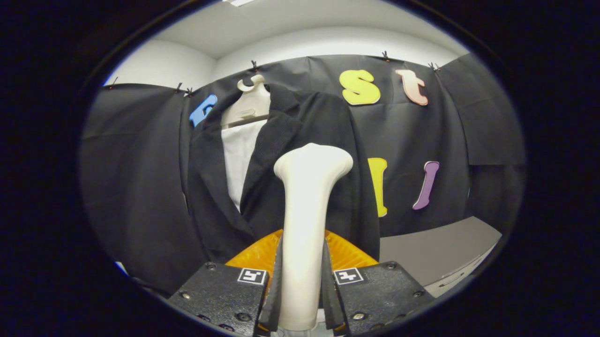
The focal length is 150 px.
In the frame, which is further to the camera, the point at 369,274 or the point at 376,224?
the point at 376,224

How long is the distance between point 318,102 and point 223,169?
237 mm

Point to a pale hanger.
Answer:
[251,100]

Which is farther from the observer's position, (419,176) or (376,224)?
(419,176)

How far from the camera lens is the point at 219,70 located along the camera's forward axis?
80.4 cm

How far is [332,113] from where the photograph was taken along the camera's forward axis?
25.3 centimetres

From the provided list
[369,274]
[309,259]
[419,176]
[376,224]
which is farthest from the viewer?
[419,176]

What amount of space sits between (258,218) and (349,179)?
0.172 m

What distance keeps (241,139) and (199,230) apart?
0.253 m

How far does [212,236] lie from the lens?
24.7 cm

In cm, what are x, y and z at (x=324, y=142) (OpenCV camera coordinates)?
(3.2, -5.4, 24.2)

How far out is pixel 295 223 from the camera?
11.1 centimetres

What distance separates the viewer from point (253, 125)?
258mm

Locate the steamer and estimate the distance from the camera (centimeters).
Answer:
[307, 224], 10.8 centimeters

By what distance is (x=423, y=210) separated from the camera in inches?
23.19

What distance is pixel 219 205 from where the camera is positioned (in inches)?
9.33

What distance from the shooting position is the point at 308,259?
8.7cm

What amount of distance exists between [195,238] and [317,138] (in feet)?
3.542

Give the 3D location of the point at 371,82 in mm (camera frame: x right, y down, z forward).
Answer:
(342, -518, 580)
